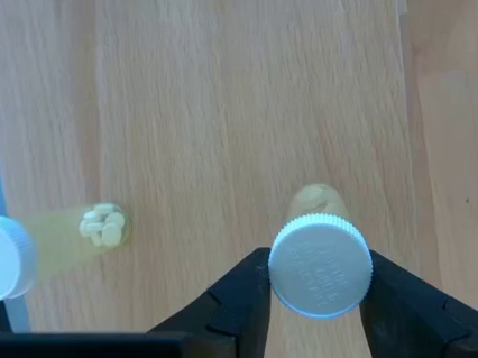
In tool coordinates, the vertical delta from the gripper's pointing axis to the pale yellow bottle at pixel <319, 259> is 1.3 centimetres up.
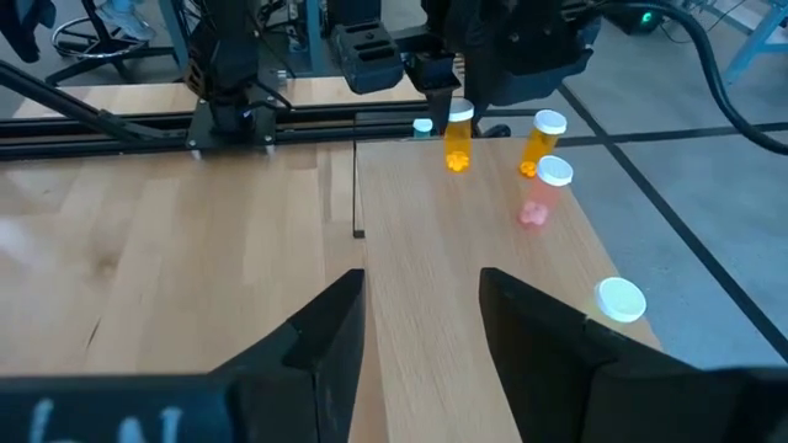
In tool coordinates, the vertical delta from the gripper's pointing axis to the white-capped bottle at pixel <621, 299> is 6.5 centimetres down.
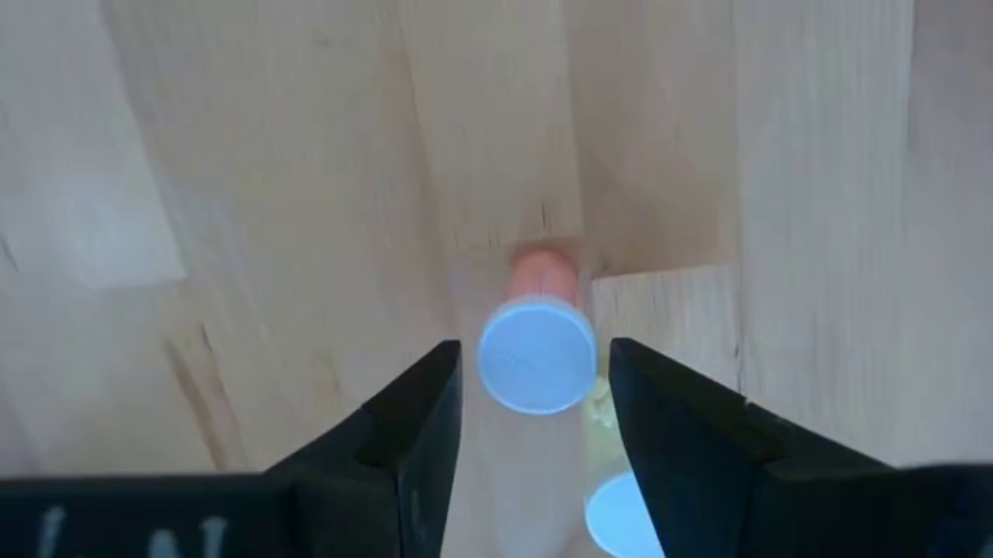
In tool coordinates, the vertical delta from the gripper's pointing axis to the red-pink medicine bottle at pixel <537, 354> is 0.4 centimetres up.
